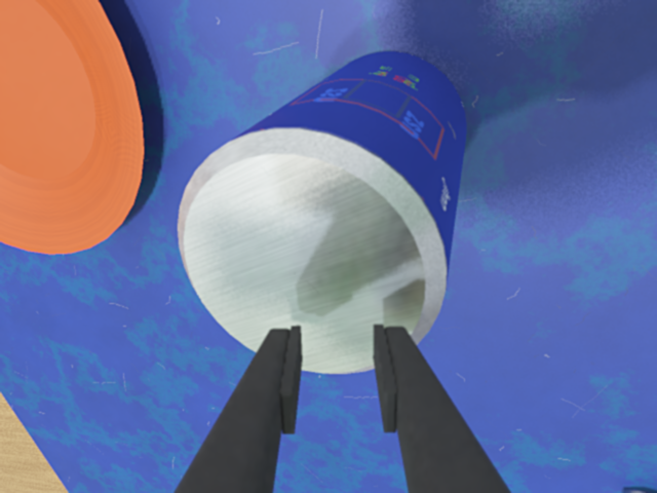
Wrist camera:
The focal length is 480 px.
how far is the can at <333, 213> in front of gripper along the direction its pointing 0.7 cm
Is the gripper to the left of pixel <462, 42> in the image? yes
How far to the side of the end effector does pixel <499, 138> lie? right: 6.9 cm
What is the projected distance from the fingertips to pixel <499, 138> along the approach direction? 11.5 cm
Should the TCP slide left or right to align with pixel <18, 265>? left
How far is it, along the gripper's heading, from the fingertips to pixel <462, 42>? 11.3 cm
